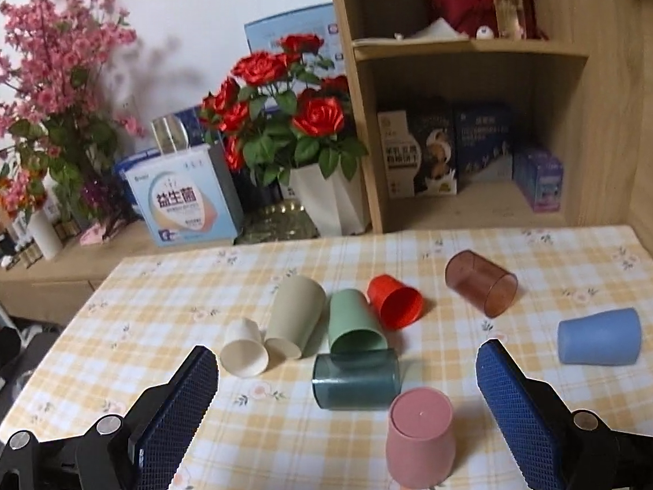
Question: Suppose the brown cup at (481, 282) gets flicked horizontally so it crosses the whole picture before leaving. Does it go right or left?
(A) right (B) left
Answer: B

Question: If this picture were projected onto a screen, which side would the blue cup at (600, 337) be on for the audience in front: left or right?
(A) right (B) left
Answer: A

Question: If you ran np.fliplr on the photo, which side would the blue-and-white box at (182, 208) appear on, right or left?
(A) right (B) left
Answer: A

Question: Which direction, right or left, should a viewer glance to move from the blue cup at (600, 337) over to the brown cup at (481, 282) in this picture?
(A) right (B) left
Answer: B

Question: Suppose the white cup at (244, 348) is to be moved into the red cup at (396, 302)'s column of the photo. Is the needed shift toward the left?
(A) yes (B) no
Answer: B

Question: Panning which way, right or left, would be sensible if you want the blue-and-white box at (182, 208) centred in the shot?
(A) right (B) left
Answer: B

